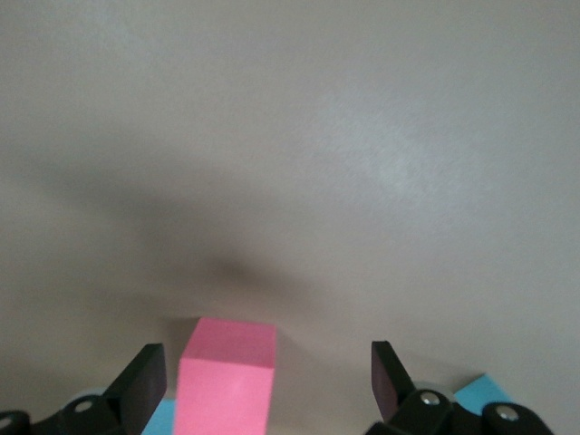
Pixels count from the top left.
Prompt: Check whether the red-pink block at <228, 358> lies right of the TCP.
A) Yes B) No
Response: B)

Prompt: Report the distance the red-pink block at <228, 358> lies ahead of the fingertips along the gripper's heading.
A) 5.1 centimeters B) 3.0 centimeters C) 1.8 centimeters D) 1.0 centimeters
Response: A)

